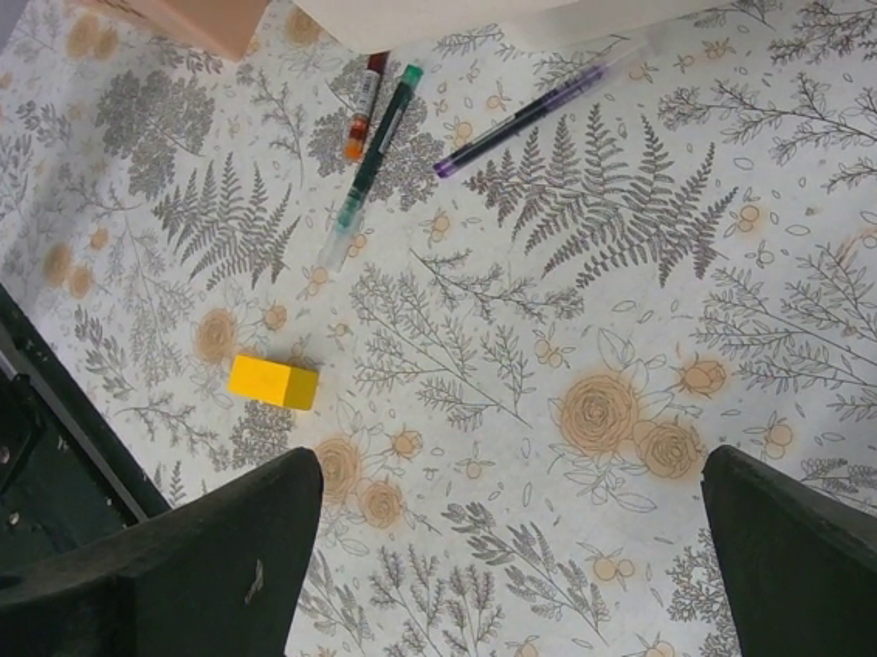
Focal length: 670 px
Query: If the image were rotated 180 degrees, which side of the purple pen near (550, 101) would the green pen near (332, 256) be on, left or right? Return JSON.
Result: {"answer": "right"}
Query: If this image were rotated 180 degrees, which side of the gripper would the green pen near (332, 256) be on, right or left? Return JSON.
Result: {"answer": "right"}
